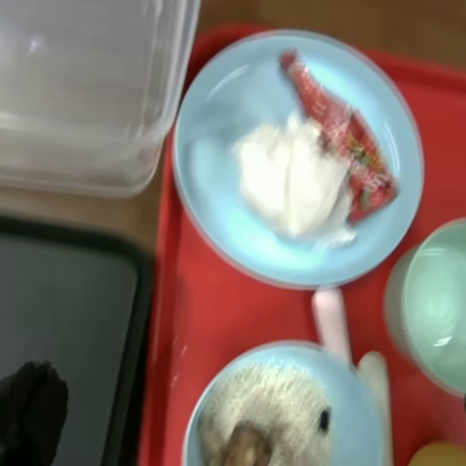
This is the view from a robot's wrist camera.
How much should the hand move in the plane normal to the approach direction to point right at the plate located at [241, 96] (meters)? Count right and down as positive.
(-0.017, -0.029)
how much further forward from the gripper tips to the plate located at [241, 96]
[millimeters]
245
